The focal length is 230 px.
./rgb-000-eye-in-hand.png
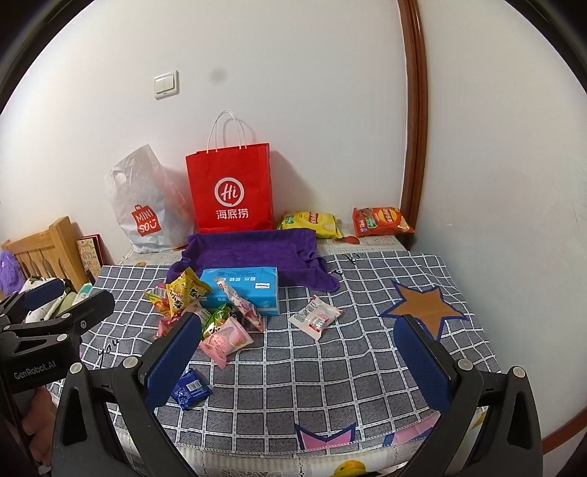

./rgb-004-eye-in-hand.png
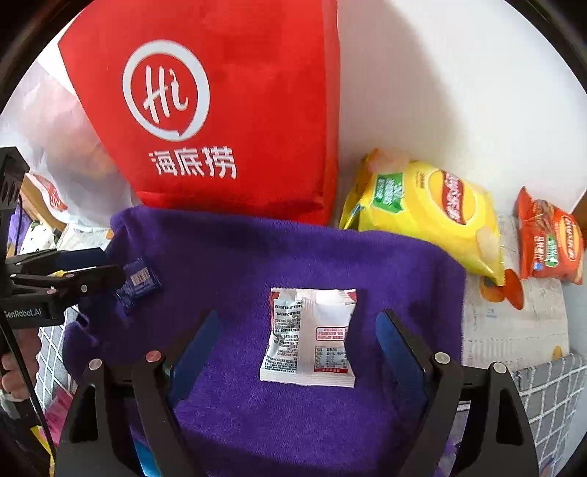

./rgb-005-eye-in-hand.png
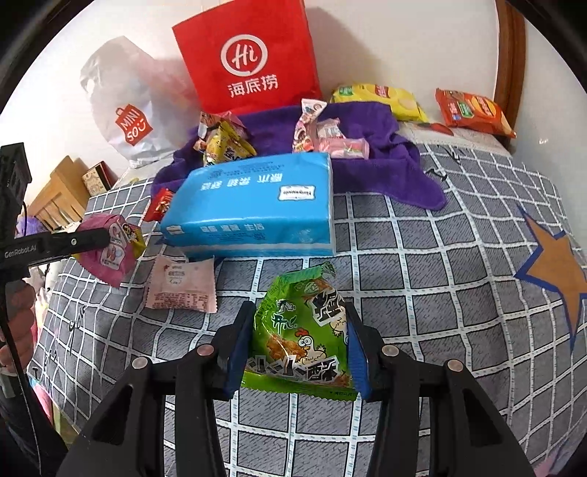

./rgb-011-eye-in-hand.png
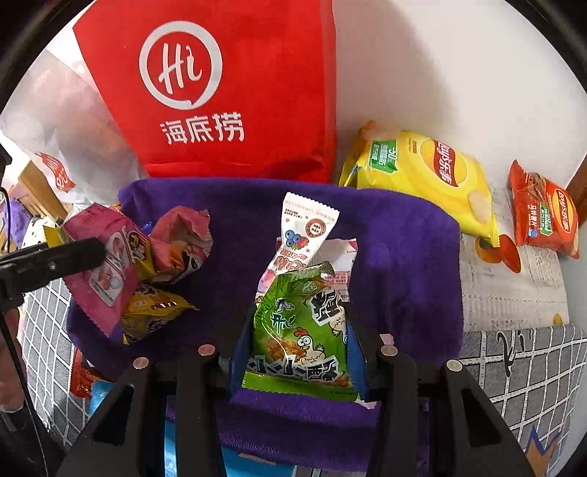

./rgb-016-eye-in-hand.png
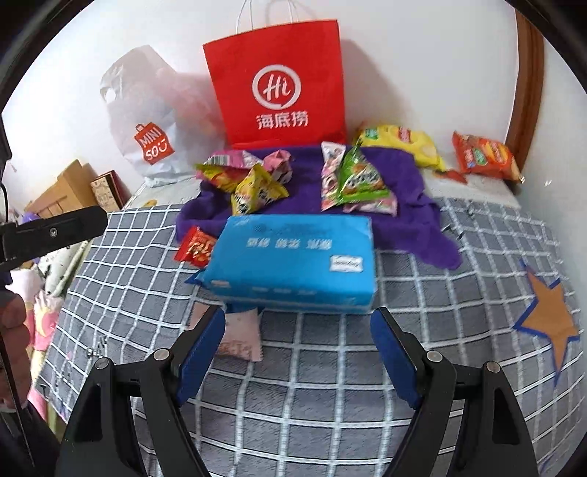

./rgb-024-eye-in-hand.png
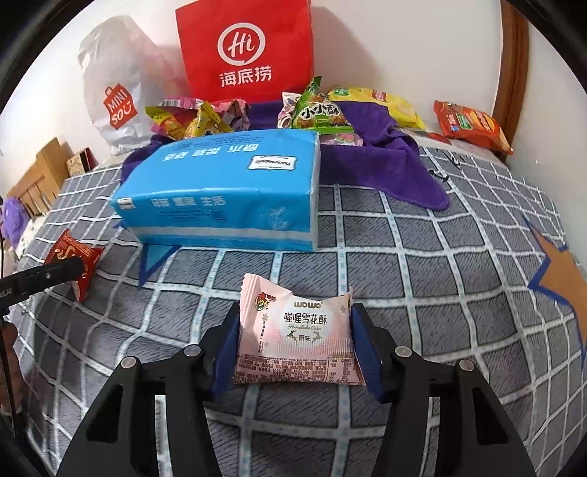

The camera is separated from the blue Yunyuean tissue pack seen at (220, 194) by 118 mm.
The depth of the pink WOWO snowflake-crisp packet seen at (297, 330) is 94 mm.
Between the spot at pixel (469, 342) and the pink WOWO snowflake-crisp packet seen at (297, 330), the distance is 107 mm.
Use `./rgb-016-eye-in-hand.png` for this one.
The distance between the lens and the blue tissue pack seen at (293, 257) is 195 mm.
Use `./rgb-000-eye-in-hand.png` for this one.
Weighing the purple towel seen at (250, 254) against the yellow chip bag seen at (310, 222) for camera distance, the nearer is the purple towel.
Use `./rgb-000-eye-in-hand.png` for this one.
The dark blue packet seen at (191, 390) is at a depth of 251 mm.
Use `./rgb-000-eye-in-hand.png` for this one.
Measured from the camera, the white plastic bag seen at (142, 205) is 527 mm away.
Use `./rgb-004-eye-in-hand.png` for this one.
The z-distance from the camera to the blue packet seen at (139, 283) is 180 mm.
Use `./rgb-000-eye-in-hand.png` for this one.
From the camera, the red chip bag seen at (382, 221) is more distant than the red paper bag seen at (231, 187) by 108 mm.
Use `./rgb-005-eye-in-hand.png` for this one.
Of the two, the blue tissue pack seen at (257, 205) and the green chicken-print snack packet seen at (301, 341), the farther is the blue tissue pack.
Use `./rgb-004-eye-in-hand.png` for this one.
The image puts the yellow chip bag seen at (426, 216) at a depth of 175 mm.
